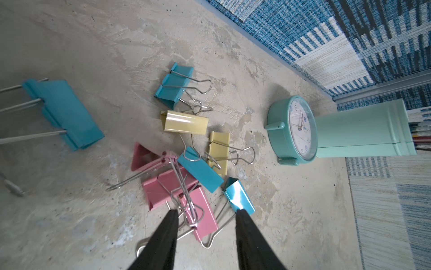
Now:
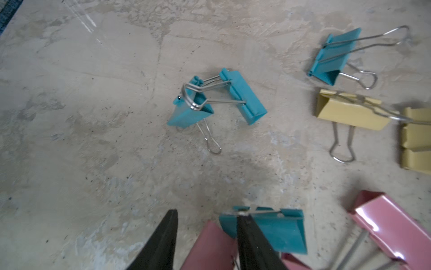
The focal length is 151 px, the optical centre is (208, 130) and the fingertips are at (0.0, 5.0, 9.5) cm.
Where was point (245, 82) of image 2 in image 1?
[74, 98]
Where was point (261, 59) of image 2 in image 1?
[106, 67]
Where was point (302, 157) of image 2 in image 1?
[142, 177]
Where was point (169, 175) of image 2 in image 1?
out of view
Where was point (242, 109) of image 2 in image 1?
[63, 139]
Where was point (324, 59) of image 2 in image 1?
[166, 85]
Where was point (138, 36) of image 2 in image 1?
out of view
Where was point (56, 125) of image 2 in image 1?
out of view
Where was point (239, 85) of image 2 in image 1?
[60, 105]
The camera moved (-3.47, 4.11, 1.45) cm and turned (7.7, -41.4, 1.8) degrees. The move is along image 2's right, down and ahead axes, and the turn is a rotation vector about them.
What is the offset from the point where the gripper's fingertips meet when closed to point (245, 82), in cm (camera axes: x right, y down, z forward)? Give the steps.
In image 1: (74, 98)
Lens distortion: small
Corrected for the turn = (74, 98) rotated by (-7.7, 41.4, -1.8) degrees = (208, 126)
Shift in y = 126 - 82 = 44 px
Pixels from centre = 126 - 130 = -4 px
Depth = (focal length × move down - pixels from centre × move ahead) / shift = (151 × 4.11 - (-4) × 1.45) / 44 = (620.61 - (-5.8)) / 44 = 626.41 / 44 = 14.2 cm
Right of the camera ≈ 3.4 cm
Down from the camera ≈ -4.3 cm
Offset = (right, down, depth) - fingertips = (3.4, -4.3, 14.2) - (0.0, 5.0, 9.5) = (3.4, -9.3, 4.7) cm
Between the fingers? no
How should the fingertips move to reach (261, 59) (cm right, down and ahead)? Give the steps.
In image 1: (106, 67)
Lens distortion: small
Corrected for the turn = (106, 67) rotated by (-7.7, 41.4, -1.8) degrees = (228, 99)
Shift in y = 99 - 59 = 40 px
Pixels from centre = 99 - 130 = -31 px
Depth = (focal length × move down - pixels from centre × move ahead) / shift = (151 × 4.11 - (-31) × 1.45) / 40 = (620.61 - (-44.95)) / 40 = 665.56 / 40 = 16.6 cm
Right of the camera ≈ 5.9 cm
Down from the camera ≈ -7.4 cm
Offset = (right, down, depth) - fingertips = (5.9, -7.4, 16.6) - (0.0, 5.0, 9.5) = (5.9, -12.4, 7.1) cm
Between the fingers? no
